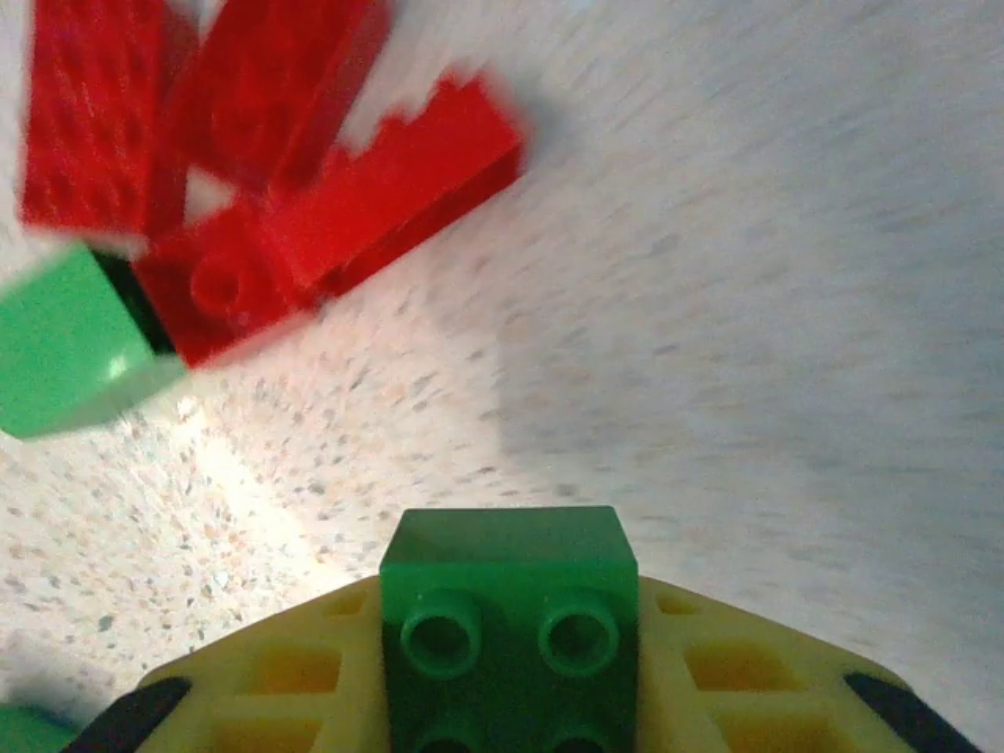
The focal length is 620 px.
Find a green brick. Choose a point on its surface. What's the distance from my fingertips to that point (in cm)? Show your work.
Where the fingertips would meet: pixel (513, 610), depth: about 9.3 cm
Green brick: pixel (510, 604), depth: about 7.4 cm
Ahead = object depth - fingertip depth = 7.4 - 9.3 = -1.9 cm
Right of the fingertips: about -0.1 cm
Down from the fingertips: about -0.8 cm
Total distance = sqrt(ahead^2 + right^2 + down^2) = sqrt((-1.9)^2 + (-0.1)^2 + (-0.8)^2) = 2.1 cm
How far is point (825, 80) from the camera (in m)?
0.171
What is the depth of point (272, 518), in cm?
17.3
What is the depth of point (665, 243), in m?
0.172
